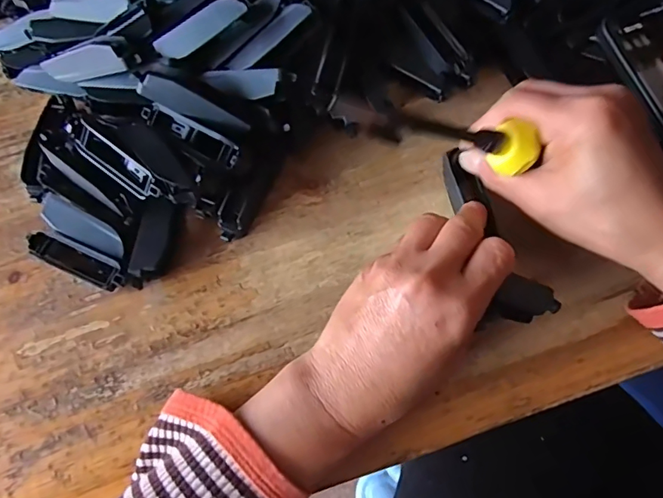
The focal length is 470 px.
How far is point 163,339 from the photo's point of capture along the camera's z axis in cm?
28.1

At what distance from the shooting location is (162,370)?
274 mm

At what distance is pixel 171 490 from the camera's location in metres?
0.209

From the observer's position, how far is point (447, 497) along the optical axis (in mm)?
341

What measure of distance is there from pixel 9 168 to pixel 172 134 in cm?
12.8

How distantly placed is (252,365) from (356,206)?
0.117 metres

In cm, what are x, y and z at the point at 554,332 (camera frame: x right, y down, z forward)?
(12.9, 4.8, 27.1)

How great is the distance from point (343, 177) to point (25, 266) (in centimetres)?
20.9

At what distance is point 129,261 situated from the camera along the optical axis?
0.279m

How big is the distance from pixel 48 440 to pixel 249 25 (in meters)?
0.265

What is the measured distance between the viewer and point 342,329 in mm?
229

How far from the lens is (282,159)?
1.033 ft

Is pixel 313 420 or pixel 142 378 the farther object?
pixel 142 378

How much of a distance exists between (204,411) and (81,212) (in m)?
0.151

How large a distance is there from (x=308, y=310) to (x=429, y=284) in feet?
0.311

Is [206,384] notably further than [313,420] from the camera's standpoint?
Yes

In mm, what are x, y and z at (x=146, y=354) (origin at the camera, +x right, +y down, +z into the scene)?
(-108, 62, 278)

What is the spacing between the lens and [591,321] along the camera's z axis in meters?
0.273

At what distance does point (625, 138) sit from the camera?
208 mm

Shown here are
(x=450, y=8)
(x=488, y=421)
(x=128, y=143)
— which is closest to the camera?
(x=488, y=421)

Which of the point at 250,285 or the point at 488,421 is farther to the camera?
the point at 250,285

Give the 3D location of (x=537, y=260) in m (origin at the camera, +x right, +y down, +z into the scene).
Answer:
(0.122, 0.007, 0.279)

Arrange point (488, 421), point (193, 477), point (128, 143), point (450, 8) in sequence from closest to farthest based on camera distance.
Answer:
point (193, 477) < point (488, 421) < point (128, 143) < point (450, 8)
